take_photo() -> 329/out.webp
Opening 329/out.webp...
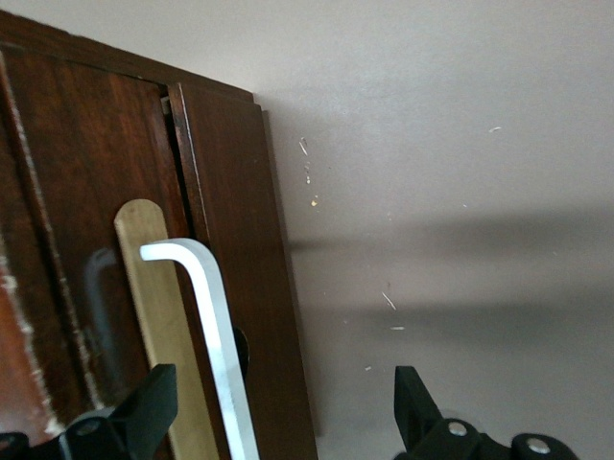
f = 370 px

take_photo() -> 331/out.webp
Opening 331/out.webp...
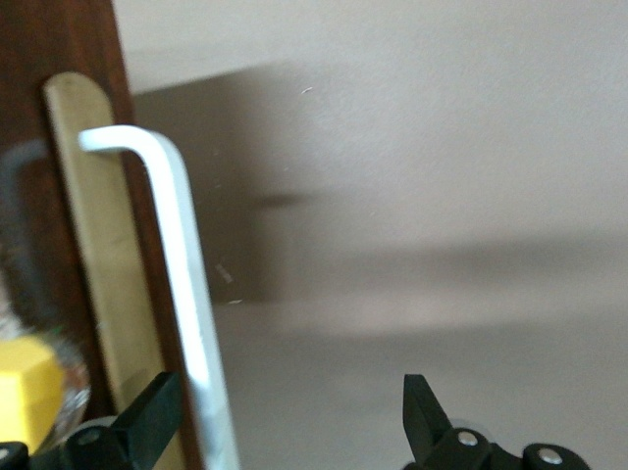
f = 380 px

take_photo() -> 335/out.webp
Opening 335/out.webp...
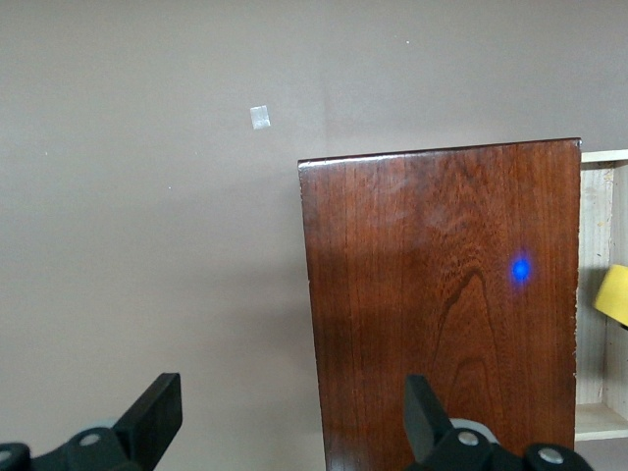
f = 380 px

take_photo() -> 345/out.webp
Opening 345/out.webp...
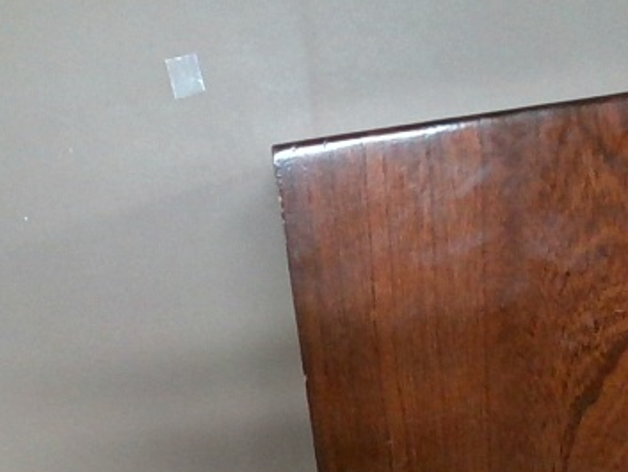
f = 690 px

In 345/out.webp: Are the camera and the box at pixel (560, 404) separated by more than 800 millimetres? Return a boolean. False
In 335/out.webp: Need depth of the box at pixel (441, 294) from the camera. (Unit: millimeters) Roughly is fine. Roughly 362 millimetres.
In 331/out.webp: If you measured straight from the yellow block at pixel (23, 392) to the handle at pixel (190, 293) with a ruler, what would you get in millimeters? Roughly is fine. About 60 millimetres apart.
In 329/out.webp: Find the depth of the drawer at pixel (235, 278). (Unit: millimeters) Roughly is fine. 234 millimetres from the camera.
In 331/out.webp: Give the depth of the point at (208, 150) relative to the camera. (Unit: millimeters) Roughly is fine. It's about 287 millimetres away.
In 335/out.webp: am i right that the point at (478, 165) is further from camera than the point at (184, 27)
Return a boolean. False
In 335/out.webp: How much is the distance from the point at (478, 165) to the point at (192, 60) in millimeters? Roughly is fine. approx 412 millimetres
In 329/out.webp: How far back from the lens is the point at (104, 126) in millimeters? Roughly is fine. Maybe 157 millimetres.
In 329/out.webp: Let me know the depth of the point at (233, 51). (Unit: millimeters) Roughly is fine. The camera is 301 millimetres from the point at (233, 51).
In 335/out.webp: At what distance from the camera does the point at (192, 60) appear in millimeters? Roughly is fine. 528 millimetres from the camera.
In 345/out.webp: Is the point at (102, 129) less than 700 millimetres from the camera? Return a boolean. True
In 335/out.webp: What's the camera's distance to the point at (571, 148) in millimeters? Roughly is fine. The depth is 341 millimetres.
